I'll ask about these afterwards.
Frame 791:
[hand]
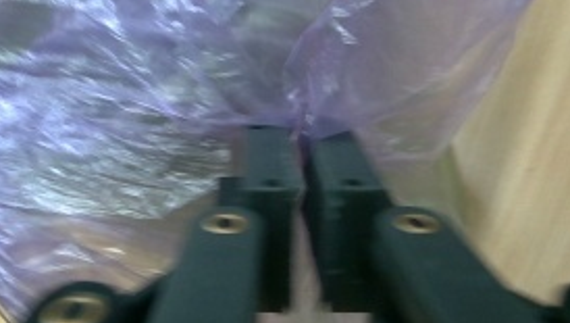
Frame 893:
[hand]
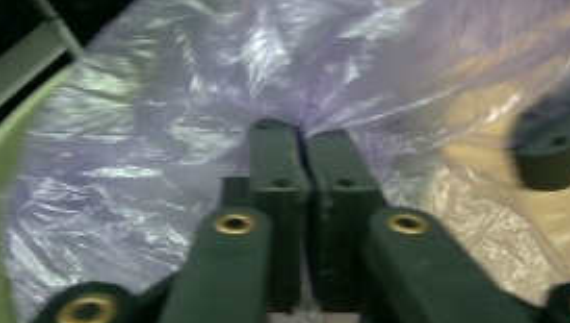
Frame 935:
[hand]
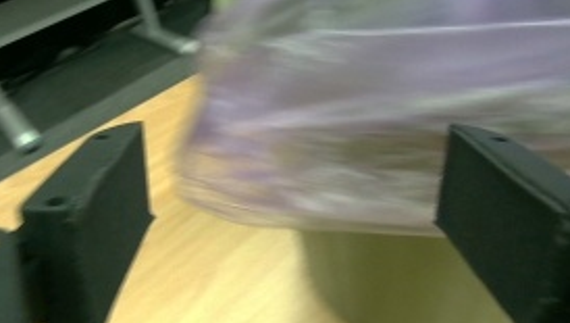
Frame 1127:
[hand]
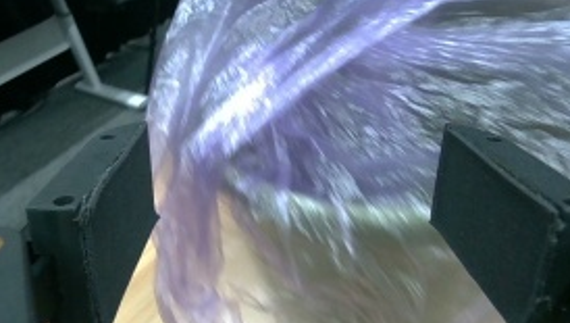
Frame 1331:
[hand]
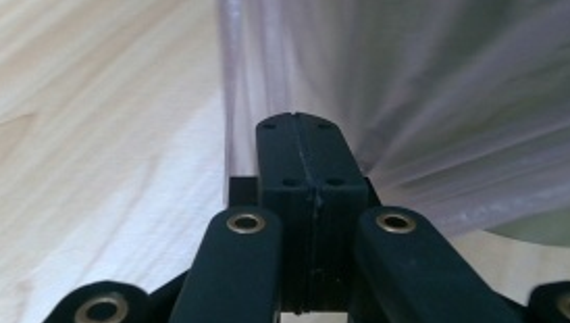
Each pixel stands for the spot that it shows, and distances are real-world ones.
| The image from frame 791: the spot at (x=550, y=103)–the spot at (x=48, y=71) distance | 0.286 m |
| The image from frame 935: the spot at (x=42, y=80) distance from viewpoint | 1.935 m |
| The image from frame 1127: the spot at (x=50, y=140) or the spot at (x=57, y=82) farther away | the spot at (x=57, y=82) |
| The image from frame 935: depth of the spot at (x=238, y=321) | 0.297 m |
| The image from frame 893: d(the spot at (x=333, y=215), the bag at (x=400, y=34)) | 0.061 m |
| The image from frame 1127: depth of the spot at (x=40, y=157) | 1.729 m |
